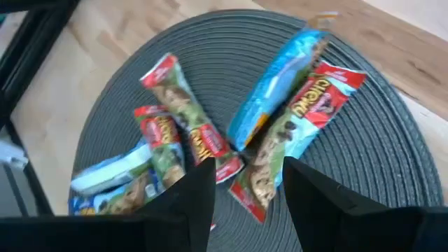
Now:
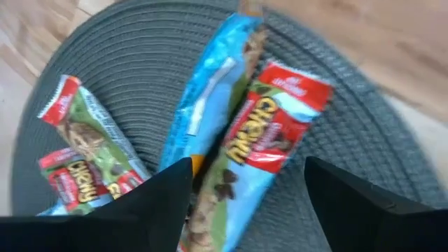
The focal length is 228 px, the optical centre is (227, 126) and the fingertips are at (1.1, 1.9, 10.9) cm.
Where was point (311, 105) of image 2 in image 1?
[351, 85]
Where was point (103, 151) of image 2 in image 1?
[189, 107]
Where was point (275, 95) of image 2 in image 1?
[328, 78]
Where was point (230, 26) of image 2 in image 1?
[305, 33]
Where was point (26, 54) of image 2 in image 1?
[122, 39]
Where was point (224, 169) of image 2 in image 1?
[286, 121]
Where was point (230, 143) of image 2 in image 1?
[295, 104]
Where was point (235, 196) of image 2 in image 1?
[293, 139]
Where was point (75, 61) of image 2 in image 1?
[167, 47]
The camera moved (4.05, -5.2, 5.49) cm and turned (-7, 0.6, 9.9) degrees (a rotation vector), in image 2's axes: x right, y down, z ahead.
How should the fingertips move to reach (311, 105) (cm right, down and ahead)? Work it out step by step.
Match in image 1: (351, 85)
Lens distortion: small
Corrected for the turn = (351, 85) rotated by (7, -0.6, -9.9) degrees = (341, 34)
Shift in y = 34 - 105 = -71 px
Pixels from centre = 34 - 126 = -92 px
Depth = (focal length * move down - pixels from centre * move ahead) / shift = (228 * (-5.2) - (-92) * 5.49) / (-71) = (-1185.6 - (-505.08)) / (-71) = -680.52 / (-71) = 9.6 cm
Right of the camera = (x - centre x) * depth / focal length = (311 - 227) * 9.6 / 228 = 3.5 cm
Down from the camera = (y - centre y) * depth / focal length = (105 - 126) * 9.6 / 228 = -0.9 cm
From the fingertips = (right, down, depth) - fingertips = (3.5, -0.9, 9.6) - (1.1, 1.9, 10.9) = (2.4, -2.8, -1.3) cm
Between the fingers? no
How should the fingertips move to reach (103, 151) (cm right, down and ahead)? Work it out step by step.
Match in image 1: (189, 107)
Lens distortion: small
Corrected for the turn = (189, 107) rotated by (7, -0.6, -9.9) degrees = (181, 86)
Shift in x = 181 - 103 = 78 px
Pixels from centre = 181 - 227 = -46 px
Depth = (focal length * move right - pixels from centre * move ahead) / shift = (228 * 4.05 - (-46) * 5.49) / 78 = (923.4 - (-252.54)) / 78 = 1175.94 / 78 = 15.1 cm
Right of the camera = (x - centre x) * depth / focal length = (103 - 227) * 15.1 / 228 = -8.2 cm
Down from the camera = (y - centre y) * depth / focal length = (151 - 126) * 15.1 / 228 = 1.7 cm
From the fingertips = (right, down, depth) - fingertips = (-8.2, 1.7, 15.1) - (1.1, 1.9, 10.9) = (-9.3, -0.2, 4.2) cm
Between the fingers? no
